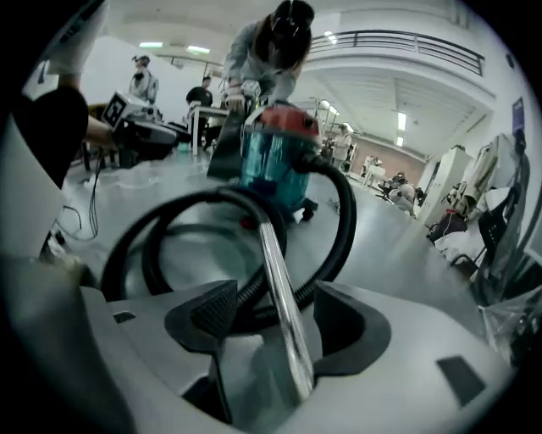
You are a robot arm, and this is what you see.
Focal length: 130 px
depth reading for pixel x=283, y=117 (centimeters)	34.2
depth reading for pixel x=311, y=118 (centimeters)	36.0
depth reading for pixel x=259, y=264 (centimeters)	36.1
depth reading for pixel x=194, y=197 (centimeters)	39.3
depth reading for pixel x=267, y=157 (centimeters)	40.4
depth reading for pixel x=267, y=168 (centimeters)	42.3
